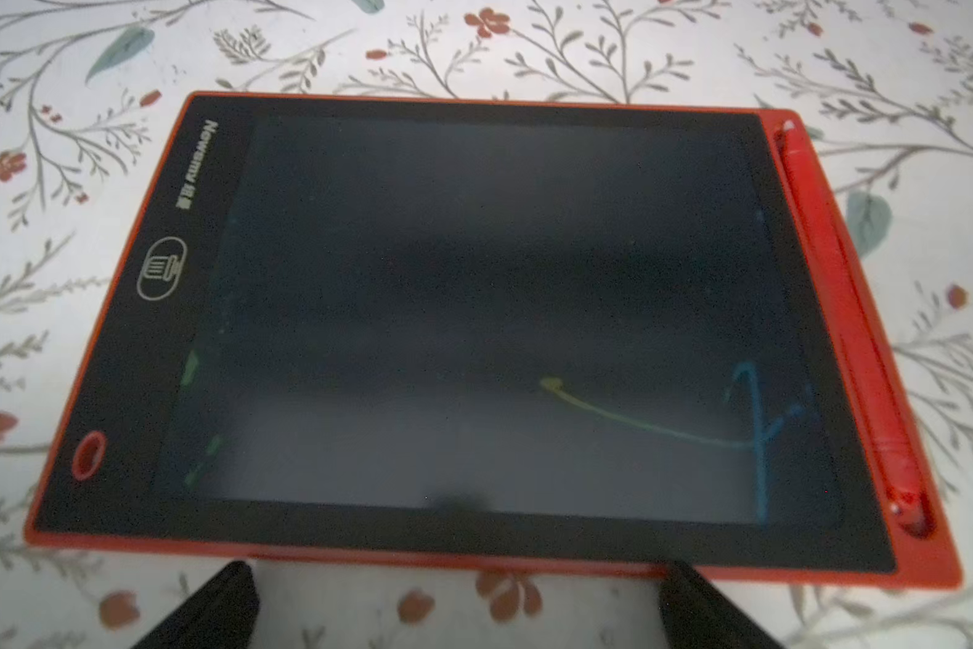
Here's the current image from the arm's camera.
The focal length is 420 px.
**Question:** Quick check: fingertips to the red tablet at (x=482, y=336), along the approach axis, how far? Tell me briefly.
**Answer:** The approach-axis offset between the TCP and the red tablet at (x=482, y=336) is 0.043 m.

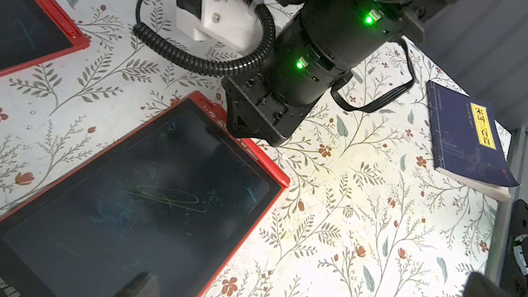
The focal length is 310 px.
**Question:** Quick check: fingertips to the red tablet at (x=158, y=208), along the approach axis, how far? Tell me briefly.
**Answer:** The approach-axis offset between the TCP and the red tablet at (x=158, y=208) is 0.145 m.

